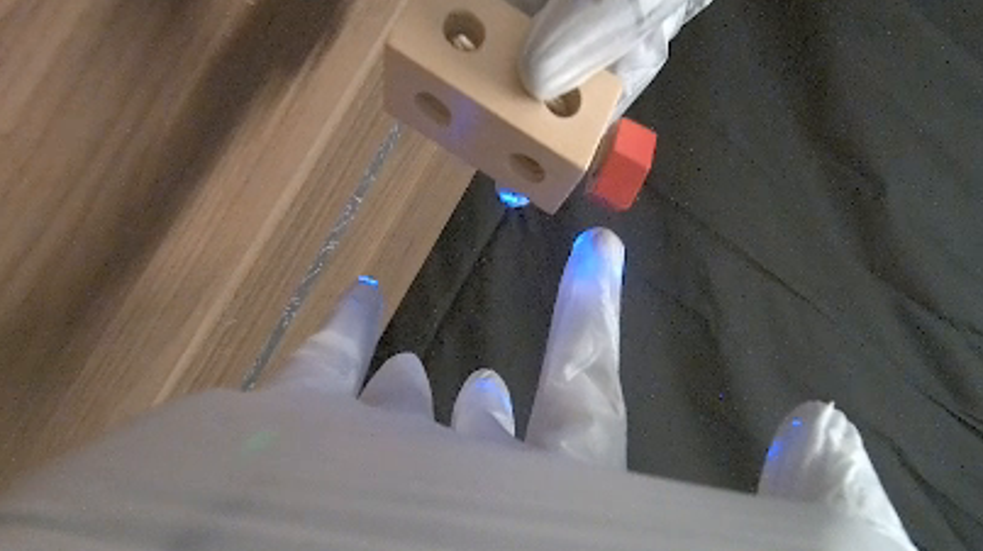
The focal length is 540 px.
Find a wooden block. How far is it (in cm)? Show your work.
Position in the image: (491, 103)
Endpoints: (395, 24), (596, 149)
Span in pixels = sqrt((596 - 395)**2 + (149 - 24)**2) = 237 px
Actual span ~ 5.9 cm
Depth = focal length * actual span / span in pixels = 540 * 5.9 / 237 = 13.4 cm
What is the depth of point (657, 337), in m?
0.640
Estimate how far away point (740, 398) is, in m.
0.645
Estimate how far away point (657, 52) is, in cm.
17.1
